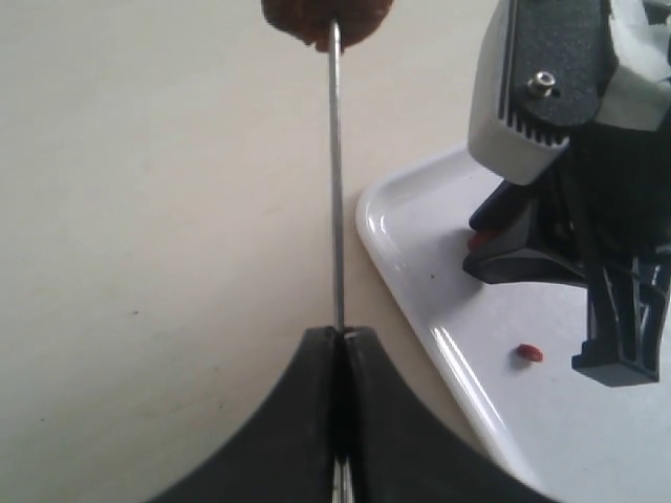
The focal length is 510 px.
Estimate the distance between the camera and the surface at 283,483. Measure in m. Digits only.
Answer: 0.062
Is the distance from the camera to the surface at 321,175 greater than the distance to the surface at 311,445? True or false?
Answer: true
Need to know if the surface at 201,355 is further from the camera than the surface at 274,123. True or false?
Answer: false
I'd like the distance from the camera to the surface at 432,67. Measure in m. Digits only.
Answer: 0.355
